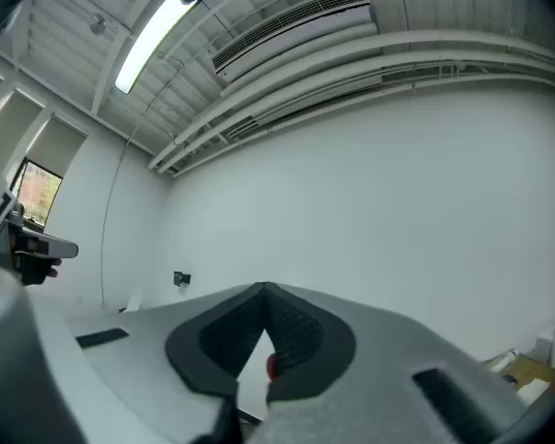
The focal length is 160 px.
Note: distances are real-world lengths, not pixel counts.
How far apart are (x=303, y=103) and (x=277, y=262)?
136.2 centimetres

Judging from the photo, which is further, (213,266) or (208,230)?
(208,230)

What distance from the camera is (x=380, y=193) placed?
0.834m

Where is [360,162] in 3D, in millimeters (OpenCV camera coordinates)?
(560, -386, 943)

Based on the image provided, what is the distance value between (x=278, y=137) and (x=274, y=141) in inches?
2.28

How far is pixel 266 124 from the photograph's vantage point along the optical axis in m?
1.431

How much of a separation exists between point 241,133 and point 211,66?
2.590 ft

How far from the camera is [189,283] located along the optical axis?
135.5 cm

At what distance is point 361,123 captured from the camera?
1.010 m

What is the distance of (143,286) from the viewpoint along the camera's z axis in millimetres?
1672

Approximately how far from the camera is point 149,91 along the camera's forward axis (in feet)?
3.554

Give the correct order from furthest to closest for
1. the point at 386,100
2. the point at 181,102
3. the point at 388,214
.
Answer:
the point at 181,102 → the point at 386,100 → the point at 388,214

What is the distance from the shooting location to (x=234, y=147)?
5.172ft

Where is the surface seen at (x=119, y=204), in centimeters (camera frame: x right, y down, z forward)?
(-218.2, -19.0, 153.3)

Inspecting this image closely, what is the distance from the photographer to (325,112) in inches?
43.65

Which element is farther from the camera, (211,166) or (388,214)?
(211,166)

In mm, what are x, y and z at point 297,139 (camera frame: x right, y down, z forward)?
(184, -722, 1265)

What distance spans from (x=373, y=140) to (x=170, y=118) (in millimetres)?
2343

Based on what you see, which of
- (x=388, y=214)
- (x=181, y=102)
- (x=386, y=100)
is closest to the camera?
(x=388, y=214)

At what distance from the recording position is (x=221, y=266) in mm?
1228

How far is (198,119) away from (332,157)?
53.00 inches

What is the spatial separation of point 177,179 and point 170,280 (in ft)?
5.580
